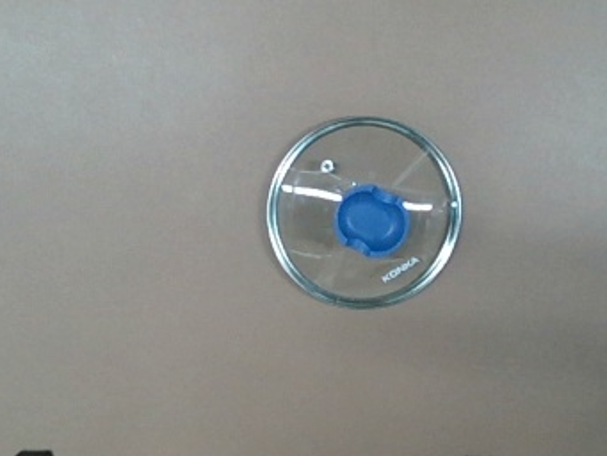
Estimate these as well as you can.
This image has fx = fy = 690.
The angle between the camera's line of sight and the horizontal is 82°.
